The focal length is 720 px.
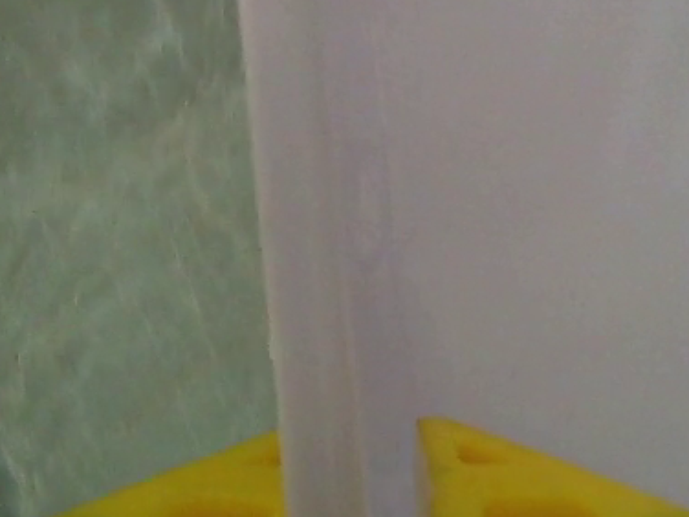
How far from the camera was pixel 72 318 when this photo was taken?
0.195 meters

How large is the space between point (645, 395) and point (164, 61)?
14.1cm

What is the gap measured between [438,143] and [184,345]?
85mm

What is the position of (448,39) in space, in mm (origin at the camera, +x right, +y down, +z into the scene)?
(24, -50, 158)

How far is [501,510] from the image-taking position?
7.2cm

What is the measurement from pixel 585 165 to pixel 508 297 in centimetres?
3.4

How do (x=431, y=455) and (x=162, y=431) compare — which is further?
(x=162, y=431)

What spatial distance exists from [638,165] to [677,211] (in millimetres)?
13

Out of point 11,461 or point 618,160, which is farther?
point 11,461

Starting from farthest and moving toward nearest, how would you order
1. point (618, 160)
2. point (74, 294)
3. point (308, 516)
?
point (74, 294), point (618, 160), point (308, 516)

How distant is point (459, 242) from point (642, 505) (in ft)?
0.316

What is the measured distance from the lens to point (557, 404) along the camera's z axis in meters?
0.162

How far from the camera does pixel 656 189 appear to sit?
15.6cm

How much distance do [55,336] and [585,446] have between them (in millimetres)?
136

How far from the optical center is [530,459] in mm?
79

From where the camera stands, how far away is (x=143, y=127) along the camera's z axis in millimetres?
185

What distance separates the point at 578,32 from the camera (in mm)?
154

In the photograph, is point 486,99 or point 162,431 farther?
point 162,431

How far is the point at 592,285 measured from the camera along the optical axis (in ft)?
0.522

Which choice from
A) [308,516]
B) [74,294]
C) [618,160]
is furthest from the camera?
[74,294]

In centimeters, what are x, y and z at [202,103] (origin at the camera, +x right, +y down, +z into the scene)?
(-3.6, -4.0, 18.2)

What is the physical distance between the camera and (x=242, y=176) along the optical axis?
0.183m

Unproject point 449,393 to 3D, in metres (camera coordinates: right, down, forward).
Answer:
(0.024, 0.030, 0.165)
